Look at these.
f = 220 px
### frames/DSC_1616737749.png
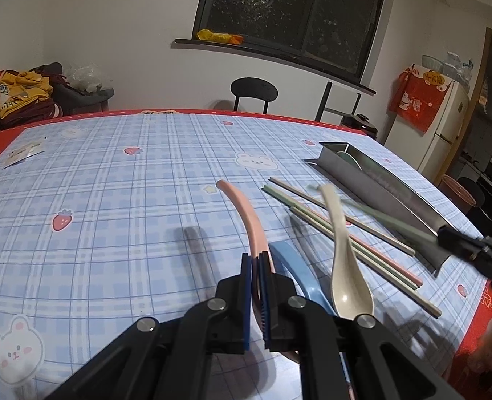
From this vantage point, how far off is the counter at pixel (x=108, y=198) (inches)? 8.3
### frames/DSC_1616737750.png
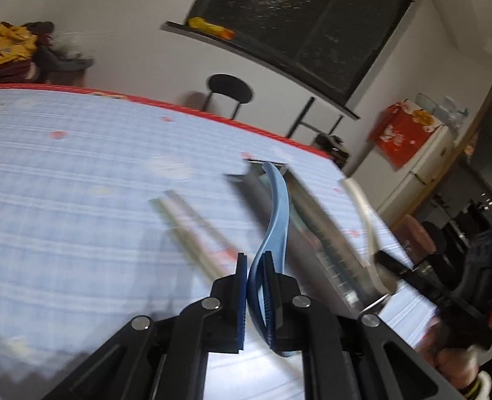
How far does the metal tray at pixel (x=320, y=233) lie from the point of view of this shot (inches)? 13.2
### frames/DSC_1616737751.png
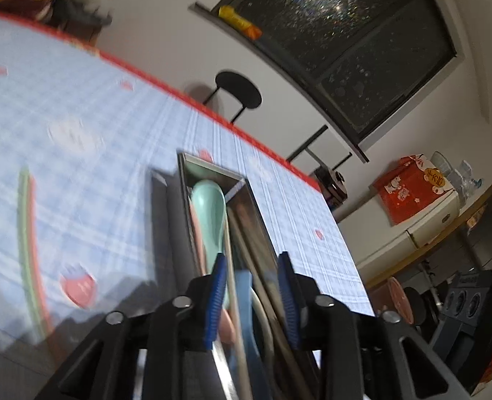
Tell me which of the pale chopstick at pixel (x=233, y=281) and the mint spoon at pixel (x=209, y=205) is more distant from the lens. mint spoon
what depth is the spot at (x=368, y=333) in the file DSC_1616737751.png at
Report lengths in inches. 2.4
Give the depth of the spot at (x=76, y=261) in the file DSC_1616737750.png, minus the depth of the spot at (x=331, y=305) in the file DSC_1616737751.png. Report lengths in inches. 2.9
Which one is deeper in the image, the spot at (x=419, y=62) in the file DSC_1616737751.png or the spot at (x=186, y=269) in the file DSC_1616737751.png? spot at (x=419, y=62) in the file DSC_1616737751.png
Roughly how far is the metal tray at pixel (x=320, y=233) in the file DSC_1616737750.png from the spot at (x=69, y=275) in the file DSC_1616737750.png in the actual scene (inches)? 13.1
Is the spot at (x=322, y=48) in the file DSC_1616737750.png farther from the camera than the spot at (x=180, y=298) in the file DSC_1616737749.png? yes
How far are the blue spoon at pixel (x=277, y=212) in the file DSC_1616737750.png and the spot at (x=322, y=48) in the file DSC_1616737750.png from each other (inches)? 64.7
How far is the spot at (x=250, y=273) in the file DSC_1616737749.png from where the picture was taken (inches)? 3.9
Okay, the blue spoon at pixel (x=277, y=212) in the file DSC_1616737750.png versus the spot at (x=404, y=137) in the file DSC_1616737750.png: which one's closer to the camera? blue spoon at pixel (x=277, y=212) in the file DSC_1616737750.png
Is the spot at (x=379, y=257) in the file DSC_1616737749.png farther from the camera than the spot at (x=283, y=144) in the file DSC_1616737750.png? no
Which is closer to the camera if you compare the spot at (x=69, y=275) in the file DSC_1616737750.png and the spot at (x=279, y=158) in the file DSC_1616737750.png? spot at (x=69, y=275) in the file DSC_1616737750.png
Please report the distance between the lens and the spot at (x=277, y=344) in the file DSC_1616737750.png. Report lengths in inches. 2.6
